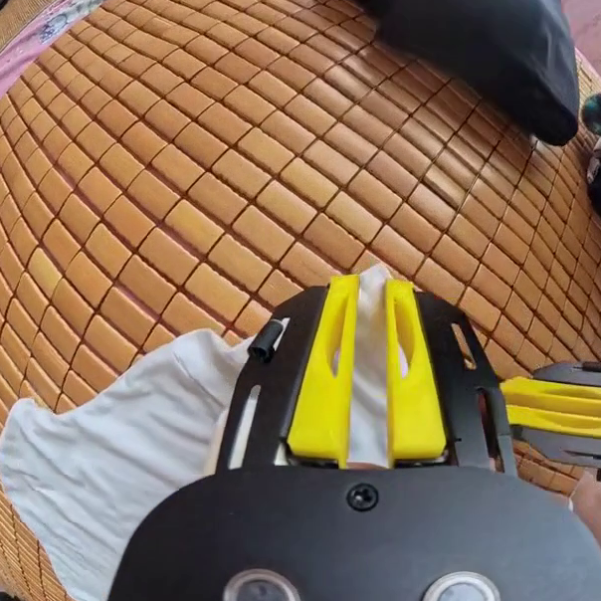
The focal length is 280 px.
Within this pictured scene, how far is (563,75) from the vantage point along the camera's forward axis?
0.142 metres

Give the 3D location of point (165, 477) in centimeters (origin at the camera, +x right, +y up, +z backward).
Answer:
(-10.8, -13.0, -18.0)

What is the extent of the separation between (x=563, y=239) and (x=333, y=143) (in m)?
0.276

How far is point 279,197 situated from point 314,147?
0.051m

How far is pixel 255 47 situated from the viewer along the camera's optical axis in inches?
7.89

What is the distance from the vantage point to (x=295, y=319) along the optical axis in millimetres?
99

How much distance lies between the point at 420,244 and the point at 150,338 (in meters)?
0.212

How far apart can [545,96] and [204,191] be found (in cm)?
33.3

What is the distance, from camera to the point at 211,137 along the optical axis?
19.5 centimetres

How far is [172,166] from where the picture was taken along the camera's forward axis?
0.629ft

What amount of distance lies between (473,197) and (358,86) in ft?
0.492

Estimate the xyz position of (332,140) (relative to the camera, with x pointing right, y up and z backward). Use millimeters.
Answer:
(21, 127, -201)

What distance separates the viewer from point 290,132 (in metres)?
0.199

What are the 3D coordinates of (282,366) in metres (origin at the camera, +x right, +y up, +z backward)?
(-0.006, -0.020, -0.084)

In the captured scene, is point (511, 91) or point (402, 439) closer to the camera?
point (402, 439)

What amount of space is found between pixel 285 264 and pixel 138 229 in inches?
4.41

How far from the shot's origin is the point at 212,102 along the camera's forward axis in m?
0.196

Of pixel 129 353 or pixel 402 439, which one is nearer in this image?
pixel 402 439

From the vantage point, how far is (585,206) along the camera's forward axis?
0.220 m

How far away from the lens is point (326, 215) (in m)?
0.199

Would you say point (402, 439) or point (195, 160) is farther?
point (195, 160)
